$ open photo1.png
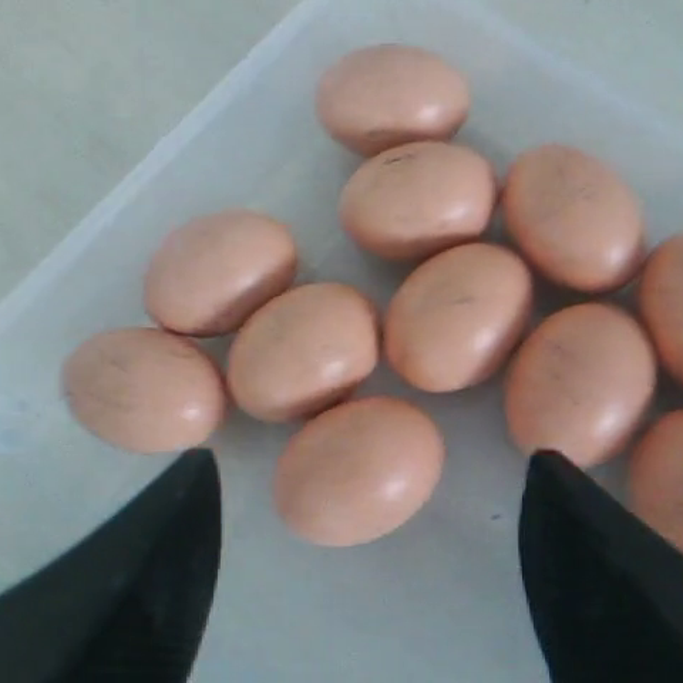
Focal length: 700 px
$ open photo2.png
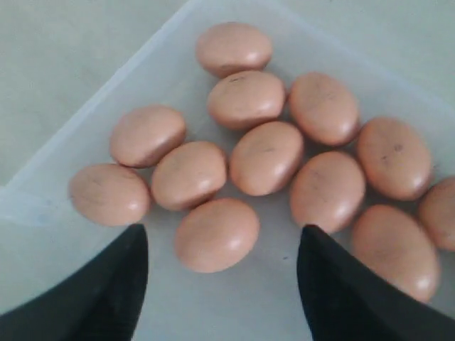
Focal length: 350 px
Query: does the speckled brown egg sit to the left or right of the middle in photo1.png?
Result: Left.
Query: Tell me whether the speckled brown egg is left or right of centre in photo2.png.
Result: Left.
